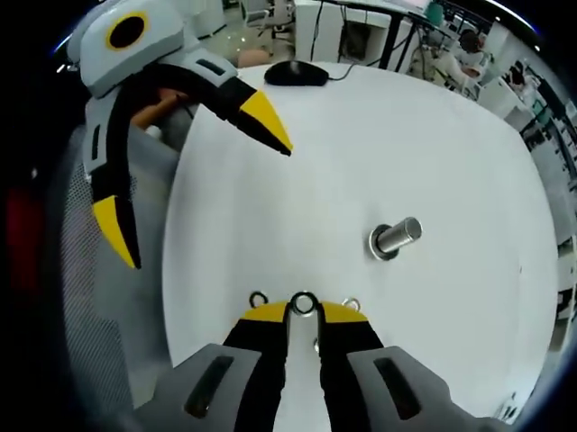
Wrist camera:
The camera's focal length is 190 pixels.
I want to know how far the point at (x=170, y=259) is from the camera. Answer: 7.1 in
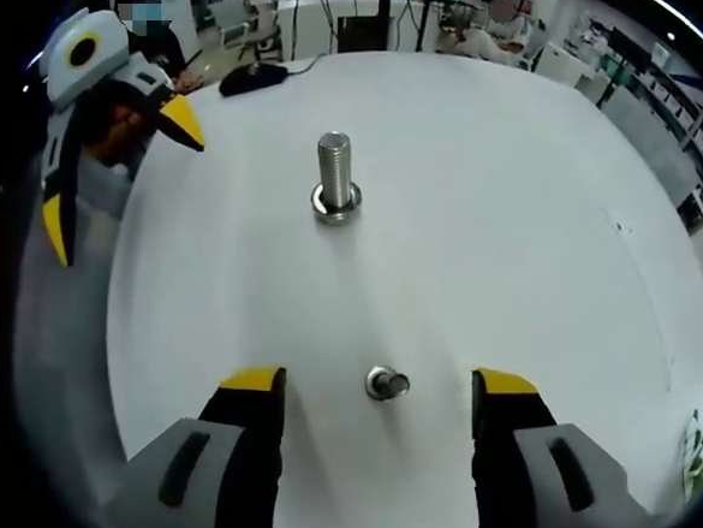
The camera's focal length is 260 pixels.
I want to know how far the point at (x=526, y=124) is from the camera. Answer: 10.8 in
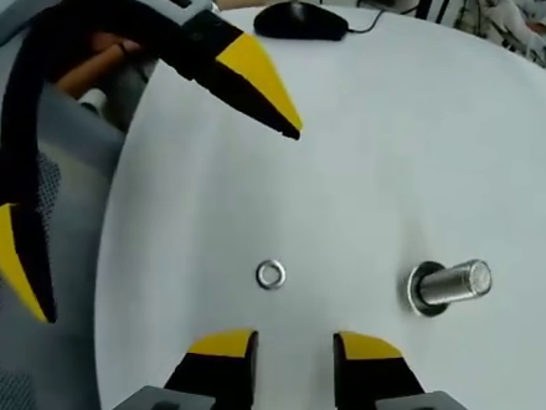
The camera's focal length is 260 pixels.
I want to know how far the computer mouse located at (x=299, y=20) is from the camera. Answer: 9.7 in
